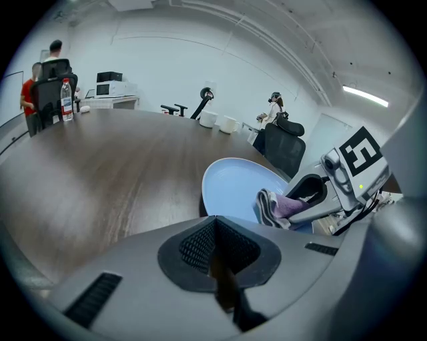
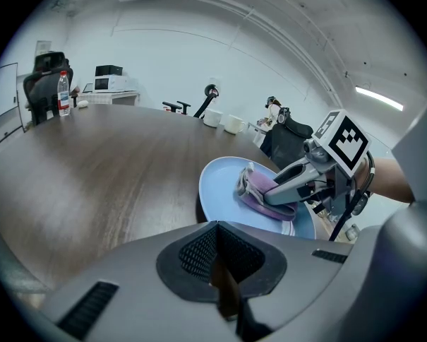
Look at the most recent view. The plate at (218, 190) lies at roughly 198 mm from the camera.
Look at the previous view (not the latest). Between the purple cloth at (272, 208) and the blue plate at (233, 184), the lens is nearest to the purple cloth.
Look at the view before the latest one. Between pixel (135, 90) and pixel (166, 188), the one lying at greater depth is pixel (135, 90).
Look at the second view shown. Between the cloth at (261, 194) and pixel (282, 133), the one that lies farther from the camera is pixel (282, 133).
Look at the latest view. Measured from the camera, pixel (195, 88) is 2016 mm away.
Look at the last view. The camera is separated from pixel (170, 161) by 232 mm.
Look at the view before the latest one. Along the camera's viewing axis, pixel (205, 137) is 428 mm out.
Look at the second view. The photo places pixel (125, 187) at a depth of 144 mm.
